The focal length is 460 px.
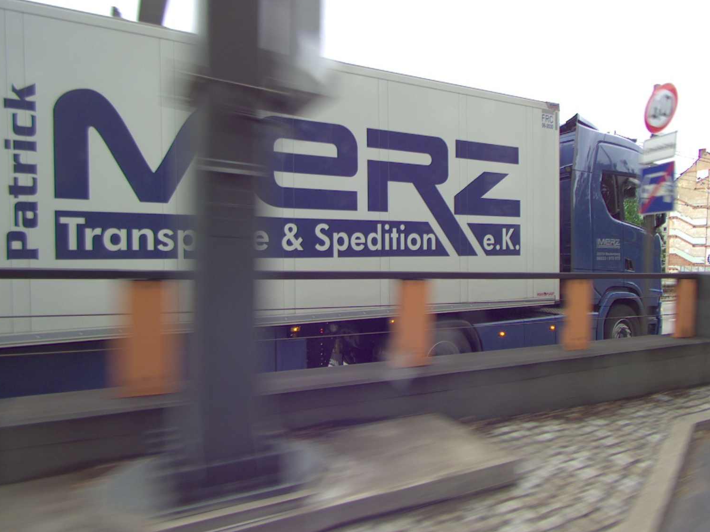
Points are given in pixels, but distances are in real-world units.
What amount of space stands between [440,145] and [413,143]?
0.40 m

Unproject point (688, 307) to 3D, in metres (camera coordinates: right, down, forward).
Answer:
(4.04, 0.49, 5.59)

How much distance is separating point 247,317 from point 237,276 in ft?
0.65

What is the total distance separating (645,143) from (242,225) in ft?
18.7

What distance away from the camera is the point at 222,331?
4.73 m

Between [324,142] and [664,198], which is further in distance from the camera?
[664,198]

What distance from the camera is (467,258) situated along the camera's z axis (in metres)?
6.14

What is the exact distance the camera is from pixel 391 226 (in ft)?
18.3

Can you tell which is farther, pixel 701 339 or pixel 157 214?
pixel 701 339

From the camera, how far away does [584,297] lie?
471 centimetres

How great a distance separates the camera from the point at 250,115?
2.20 meters

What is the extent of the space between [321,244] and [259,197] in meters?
2.92

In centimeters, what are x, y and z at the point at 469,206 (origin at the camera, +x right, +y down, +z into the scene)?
(152, -76, 617)

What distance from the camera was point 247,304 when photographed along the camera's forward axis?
7.48ft

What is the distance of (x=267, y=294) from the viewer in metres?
2.33

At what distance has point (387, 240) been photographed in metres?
5.62

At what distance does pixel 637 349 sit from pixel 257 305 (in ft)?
15.0

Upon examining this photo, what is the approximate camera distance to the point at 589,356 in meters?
4.51

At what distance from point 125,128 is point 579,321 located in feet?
15.7

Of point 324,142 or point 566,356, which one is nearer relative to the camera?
point 566,356

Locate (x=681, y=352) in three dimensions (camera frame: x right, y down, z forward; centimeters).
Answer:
(371, 94, 524)

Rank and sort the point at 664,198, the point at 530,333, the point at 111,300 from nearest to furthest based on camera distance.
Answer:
the point at 111,300
the point at 664,198
the point at 530,333

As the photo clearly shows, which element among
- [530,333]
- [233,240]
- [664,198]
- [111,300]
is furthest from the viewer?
[530,333]
